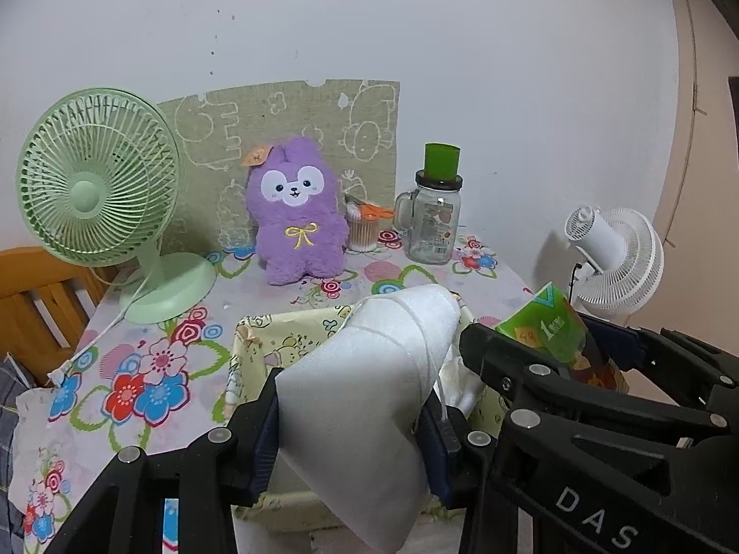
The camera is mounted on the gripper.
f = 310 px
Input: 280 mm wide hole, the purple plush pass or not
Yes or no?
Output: yes
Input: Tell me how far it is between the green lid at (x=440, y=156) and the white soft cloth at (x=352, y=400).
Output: Roughly 410 mm.
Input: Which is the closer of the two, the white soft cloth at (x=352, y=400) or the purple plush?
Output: It's the white soft cloth.
